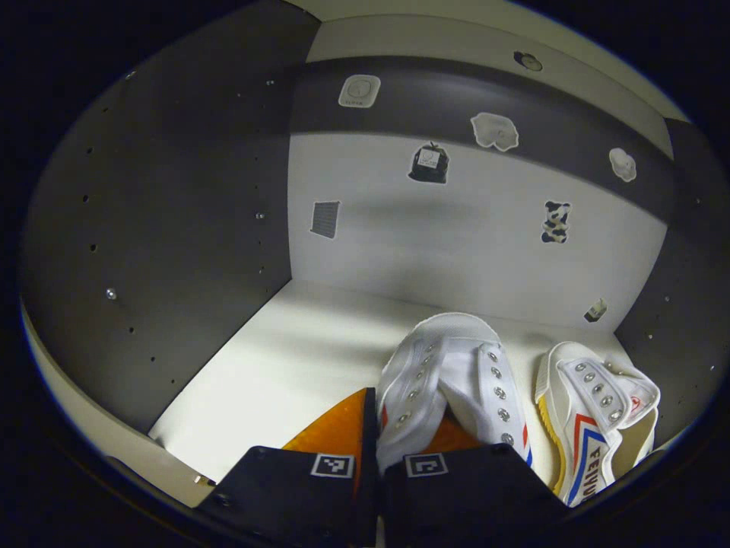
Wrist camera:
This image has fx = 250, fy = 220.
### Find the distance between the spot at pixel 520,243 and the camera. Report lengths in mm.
Approx. 210 millimetres.

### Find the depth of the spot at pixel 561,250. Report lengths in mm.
Approx. 197 millimetres.

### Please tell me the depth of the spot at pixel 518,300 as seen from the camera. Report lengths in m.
Approx. 0.244 metres.

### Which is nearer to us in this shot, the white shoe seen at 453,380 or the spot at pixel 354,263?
The white shoe seen at 453,380.

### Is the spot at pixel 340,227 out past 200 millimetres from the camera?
Yes.

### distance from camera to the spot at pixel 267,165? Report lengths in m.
Approx. 0.199 metres.

